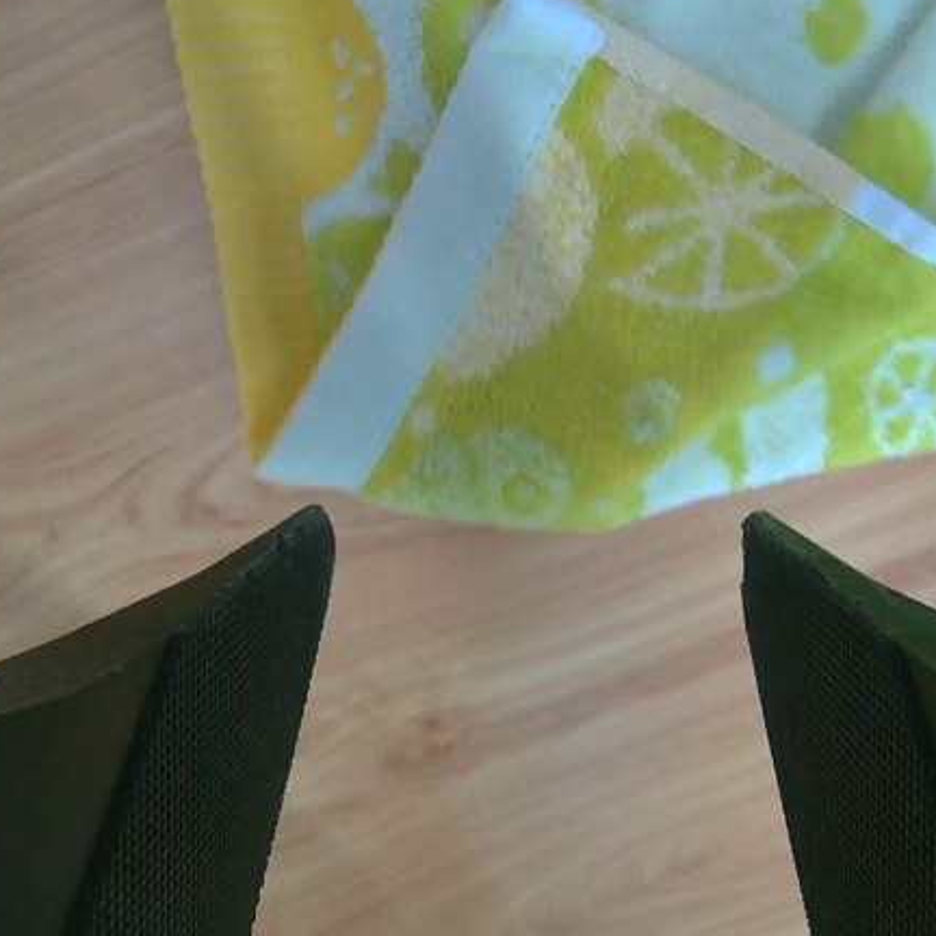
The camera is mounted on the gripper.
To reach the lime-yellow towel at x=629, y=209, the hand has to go right.
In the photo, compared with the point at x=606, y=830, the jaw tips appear higher.
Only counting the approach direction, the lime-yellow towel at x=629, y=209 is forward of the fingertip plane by 0.068 m.
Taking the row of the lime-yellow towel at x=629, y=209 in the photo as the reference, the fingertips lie below it.
